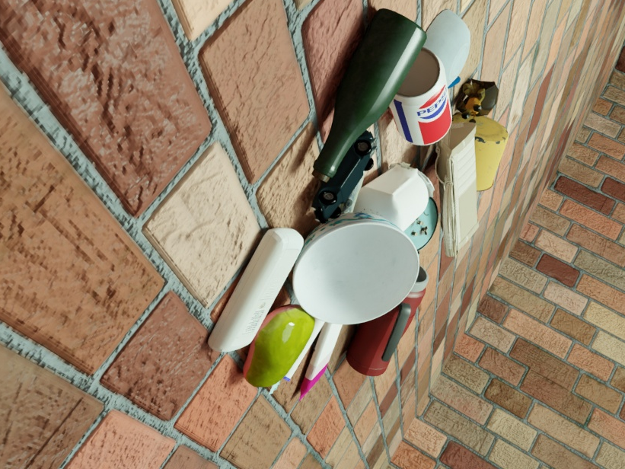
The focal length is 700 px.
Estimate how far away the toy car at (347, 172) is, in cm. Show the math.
Edges: (368, 131), (322, 222)
Actual span across the view ~ 11.0 cm
Span in pixels = sqrt((368 - 322)**2 + (222 - 131)**2) = 102 px
Distance = focal length * actual span / span in pixels = 700 * 11.0 / 102 = 75.5 cm
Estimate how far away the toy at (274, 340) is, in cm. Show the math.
Edges: (299, 306), (254, 386)
Actual span across the view ~ 10.4 cm
Span in pixels = sqrt((299 - 254)**2 + (386 - 306)**2) = 92 px
Distance = focal length * actual span / span in pixels = 700 * 10.4 / 92 = 79.1 cm
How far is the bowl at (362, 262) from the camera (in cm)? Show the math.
Edges: (292, 268), (418, 268)
Actual span across the view ~ 14.5 cm
Span in pixels = 418 - 292 = 126 px
Distance = focal length * actual span / span in pixels = 700 * 14.5 / 126 = 80.6 cm
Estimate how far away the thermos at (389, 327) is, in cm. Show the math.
Edges: (421, 267), (365, 375)
Actual span across the view ~ 20.2 cm
Span in pixels = sqrt((421 - 365)**2 + (375 - 267)**2) = 122 px
Distance = focal length * actual span / span in pixels = 700 * 20.2 / 122 = 115.9 cm
